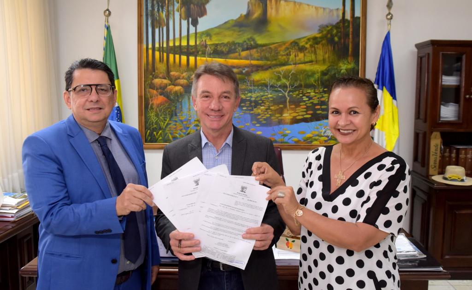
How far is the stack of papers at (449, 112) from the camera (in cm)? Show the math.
Edges: (439, 112), (458, 112)
Real size ~ 19.9 cm
Apparent size = 458 - 439 = 19 px
Focal length ~ 360 px
Distance = focal length * real size / apparent size = 360 * 19.9 / 19 = 377.1 cm
